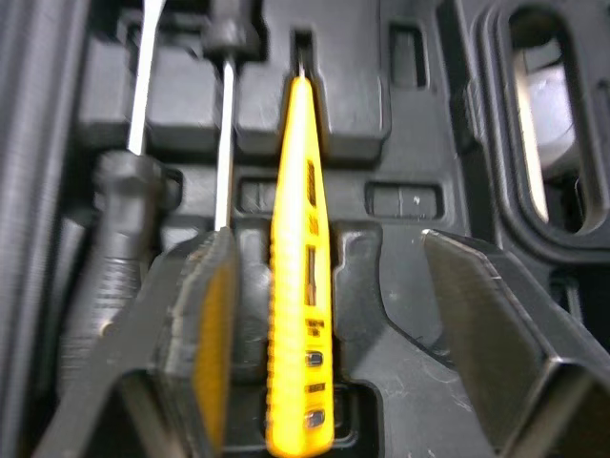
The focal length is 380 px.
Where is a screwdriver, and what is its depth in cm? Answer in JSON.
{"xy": [299, 382], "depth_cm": 9.2}
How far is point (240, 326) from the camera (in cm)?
10.4
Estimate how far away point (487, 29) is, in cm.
13.1
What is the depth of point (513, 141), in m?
0.120
